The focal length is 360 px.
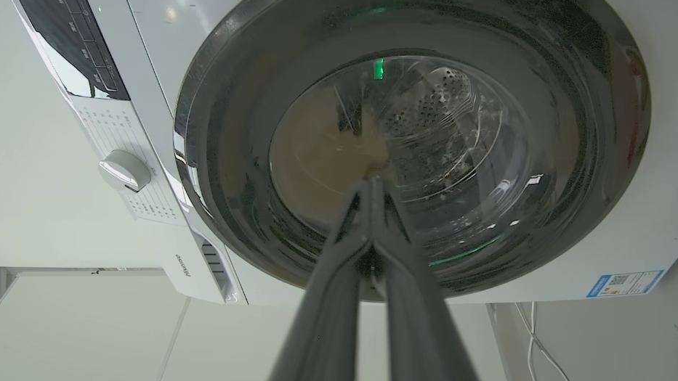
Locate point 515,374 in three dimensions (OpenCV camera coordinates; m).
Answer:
(0.635, 0.664, 1.276)

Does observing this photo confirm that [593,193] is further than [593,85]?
Yes

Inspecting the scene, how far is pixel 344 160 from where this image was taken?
456 millimetres

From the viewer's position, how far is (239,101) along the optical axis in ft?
1.12

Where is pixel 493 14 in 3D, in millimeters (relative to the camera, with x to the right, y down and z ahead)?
(119, -137, 261)

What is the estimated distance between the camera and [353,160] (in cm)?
45.7

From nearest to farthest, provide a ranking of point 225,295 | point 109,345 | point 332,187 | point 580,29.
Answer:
point 580,29
point 332,187
point 225,295
point 109,345

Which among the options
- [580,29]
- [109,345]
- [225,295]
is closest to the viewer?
[580,29]

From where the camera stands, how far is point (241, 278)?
0.58m

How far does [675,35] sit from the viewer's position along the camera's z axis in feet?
0.99

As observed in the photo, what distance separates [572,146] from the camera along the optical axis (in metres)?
0.35

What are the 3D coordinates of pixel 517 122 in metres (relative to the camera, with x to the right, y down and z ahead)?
(0.184, -0.071, 0.356)

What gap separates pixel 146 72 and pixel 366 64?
9.31 inches

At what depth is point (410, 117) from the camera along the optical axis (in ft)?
1.37

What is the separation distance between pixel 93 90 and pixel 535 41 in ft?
1.50

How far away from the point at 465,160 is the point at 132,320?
5.642 feet

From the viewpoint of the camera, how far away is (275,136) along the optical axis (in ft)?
1.26

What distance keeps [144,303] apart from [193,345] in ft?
1.13

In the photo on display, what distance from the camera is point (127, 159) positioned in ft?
1.50

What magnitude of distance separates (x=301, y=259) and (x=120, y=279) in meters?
1.62

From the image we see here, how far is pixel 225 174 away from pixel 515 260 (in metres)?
0.39

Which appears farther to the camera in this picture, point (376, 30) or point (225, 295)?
point (225, 295)

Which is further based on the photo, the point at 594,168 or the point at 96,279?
the point at 96,279
